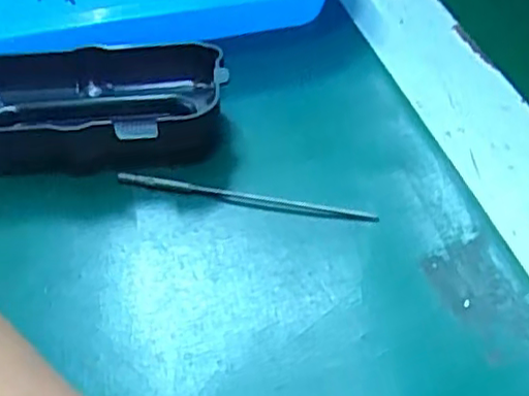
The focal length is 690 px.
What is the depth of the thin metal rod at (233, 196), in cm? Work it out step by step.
Edge pixels: (117, 177), (376, 221)
True size ≈ 9.6 cm
Size in pixels = √((376 − 117)² + (221 − 177)²) = 263 px
Depth = focal length × true size ÷ size in pixels = 690 × 9.6 ÷ 263 = 25.2 cm
